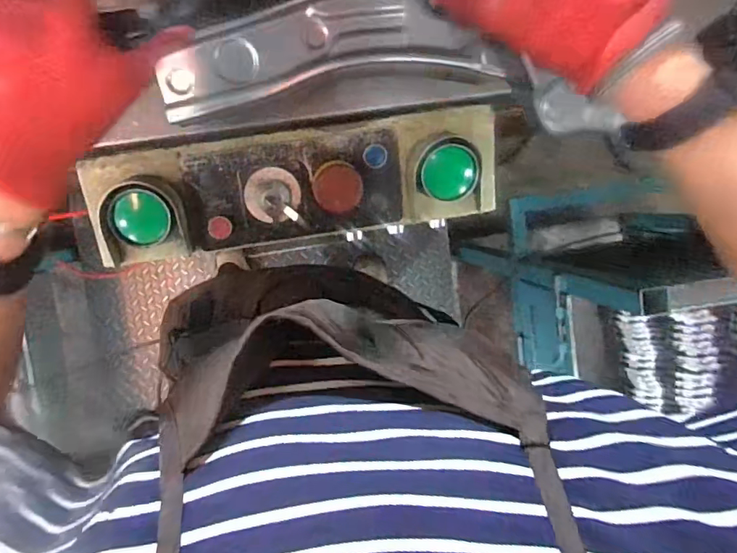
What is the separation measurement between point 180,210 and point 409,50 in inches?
12.67

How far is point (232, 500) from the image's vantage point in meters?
0.233

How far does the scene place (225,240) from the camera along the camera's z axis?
0.623 m

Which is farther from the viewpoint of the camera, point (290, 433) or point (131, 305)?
point (131, 305)

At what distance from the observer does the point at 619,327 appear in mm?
1100

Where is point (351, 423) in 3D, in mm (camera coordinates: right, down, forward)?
(-10, 77, 272)

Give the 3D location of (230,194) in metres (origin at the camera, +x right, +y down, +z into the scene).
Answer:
(-0.169, -0.100, 0.610)

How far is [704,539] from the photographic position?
0.216 meters

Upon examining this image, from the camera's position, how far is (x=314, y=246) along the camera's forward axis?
138.2 cm

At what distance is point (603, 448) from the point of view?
0.840 feet

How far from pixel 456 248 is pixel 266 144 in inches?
45.96

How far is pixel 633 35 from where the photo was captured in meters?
0.302

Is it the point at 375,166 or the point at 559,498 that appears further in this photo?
the point at 375,166

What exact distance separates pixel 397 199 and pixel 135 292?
3.140 feet

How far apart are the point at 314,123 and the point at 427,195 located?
164mm

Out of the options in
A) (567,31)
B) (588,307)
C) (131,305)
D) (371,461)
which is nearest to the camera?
(371,461)

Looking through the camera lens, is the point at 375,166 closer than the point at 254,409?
No

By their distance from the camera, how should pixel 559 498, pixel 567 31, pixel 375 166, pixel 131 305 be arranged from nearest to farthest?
pixel 559 498, pixel 567 31, pixel 375 166, pixel 131 305

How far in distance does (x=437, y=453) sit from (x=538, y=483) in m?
0.047

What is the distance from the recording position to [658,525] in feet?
0.731

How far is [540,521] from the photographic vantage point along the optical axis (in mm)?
221

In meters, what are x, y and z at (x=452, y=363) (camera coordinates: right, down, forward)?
(0.047, 0.049, 0.298)

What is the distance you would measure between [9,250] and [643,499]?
13.46 inches
